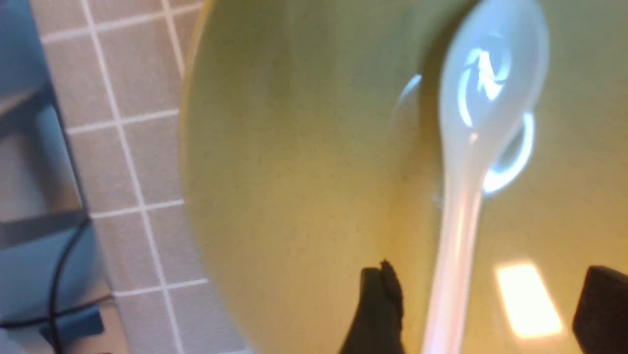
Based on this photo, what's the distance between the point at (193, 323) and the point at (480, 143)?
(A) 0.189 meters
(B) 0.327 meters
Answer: (A)
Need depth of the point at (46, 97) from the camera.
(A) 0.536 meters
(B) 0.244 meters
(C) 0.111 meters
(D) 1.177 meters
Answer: (B)
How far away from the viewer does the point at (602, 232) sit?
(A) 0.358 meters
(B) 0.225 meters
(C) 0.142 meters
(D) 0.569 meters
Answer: (B)
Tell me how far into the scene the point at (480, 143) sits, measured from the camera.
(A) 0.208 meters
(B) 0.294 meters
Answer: (A)
